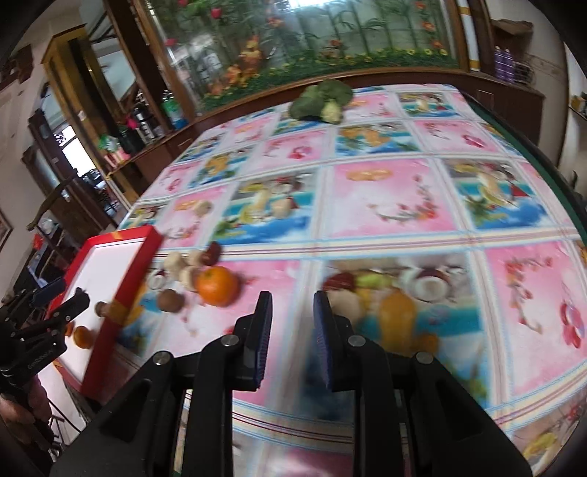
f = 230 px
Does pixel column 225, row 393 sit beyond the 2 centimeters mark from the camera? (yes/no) Yes
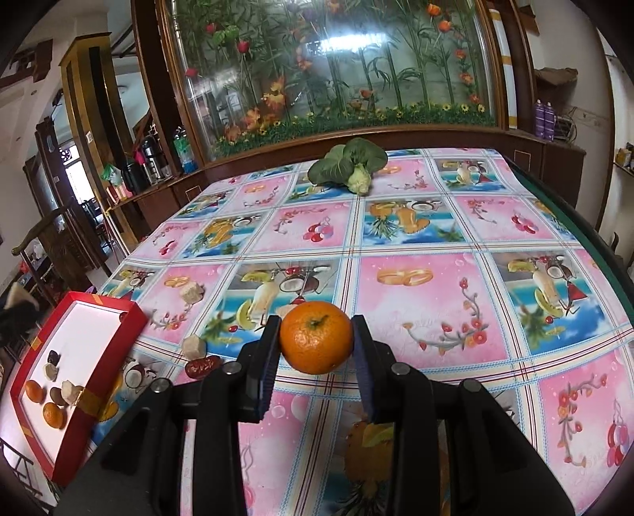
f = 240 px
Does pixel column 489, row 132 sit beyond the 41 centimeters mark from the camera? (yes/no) Yes
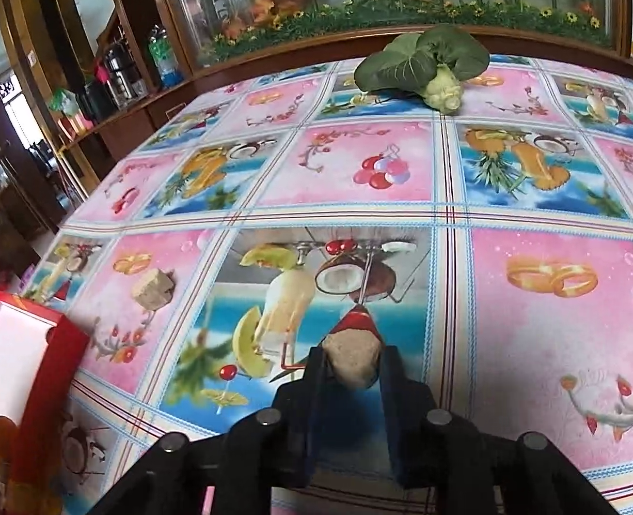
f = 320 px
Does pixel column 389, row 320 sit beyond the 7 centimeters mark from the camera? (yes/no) Yes
